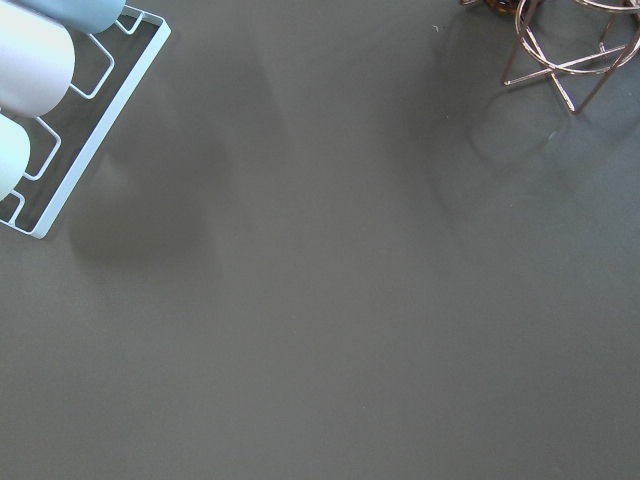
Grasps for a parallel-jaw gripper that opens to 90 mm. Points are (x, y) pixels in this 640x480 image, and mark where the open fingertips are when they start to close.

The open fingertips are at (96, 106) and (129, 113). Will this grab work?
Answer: No

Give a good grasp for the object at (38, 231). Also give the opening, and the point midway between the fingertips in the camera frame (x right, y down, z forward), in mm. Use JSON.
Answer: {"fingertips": [[72, 160], [95, 169]], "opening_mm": 25, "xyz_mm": [-206, -68, 405]}

